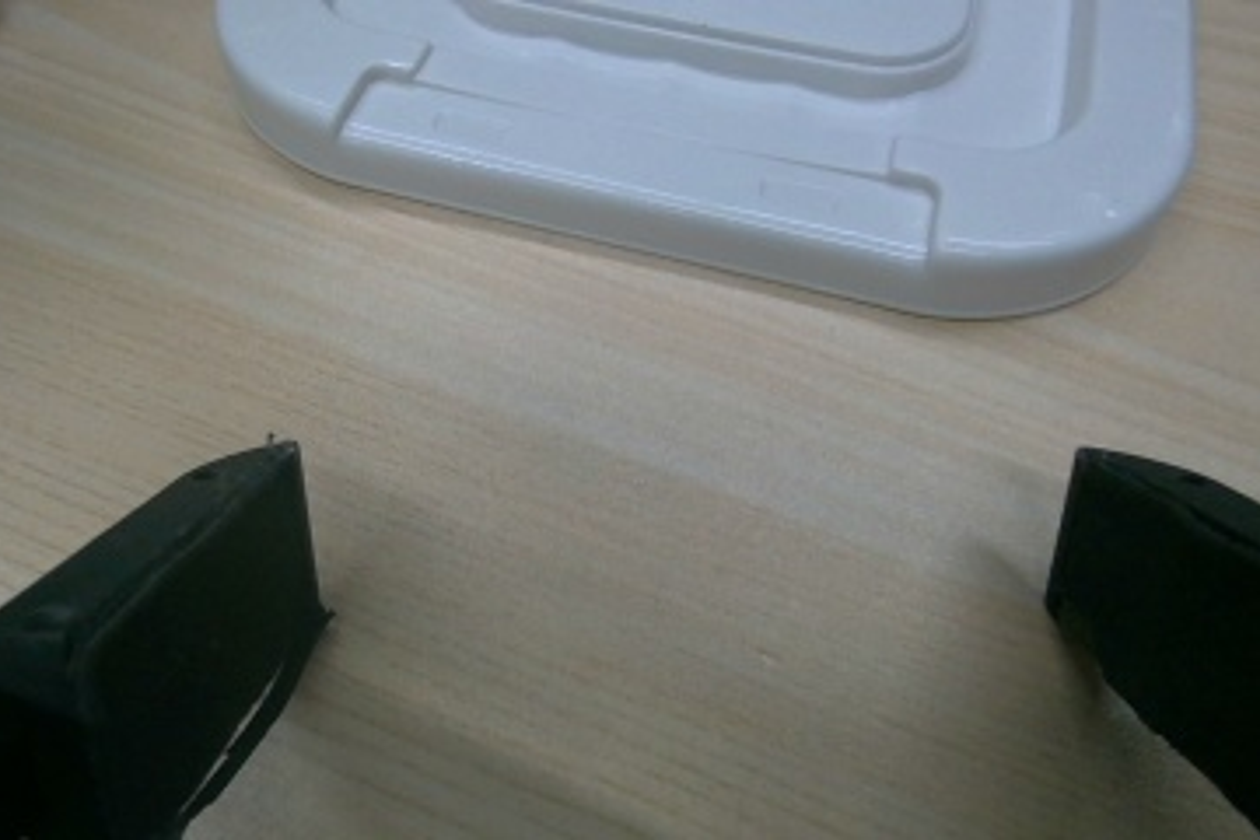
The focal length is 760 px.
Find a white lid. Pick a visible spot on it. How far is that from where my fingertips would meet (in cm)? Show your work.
Where the fingertips would meet: at (671, 463), depth ≈ 11.2 cm
White lid: at (915, 155), depth ≈ 11.5 cm
Forward = object depth − fingertip depth = 11.5 − 11.2 = 0.3 cm
Right of the fingertips ≈ 3.7 cm
Down from the fingertips ≈ -4.7 cm
Straight-line distance = √(forward² + right² + down²) = √(0.3² + 3.7² + (-4.7)²) = 6.0 cm
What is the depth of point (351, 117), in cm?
12.2
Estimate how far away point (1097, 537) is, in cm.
7.7
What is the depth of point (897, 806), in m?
0.086
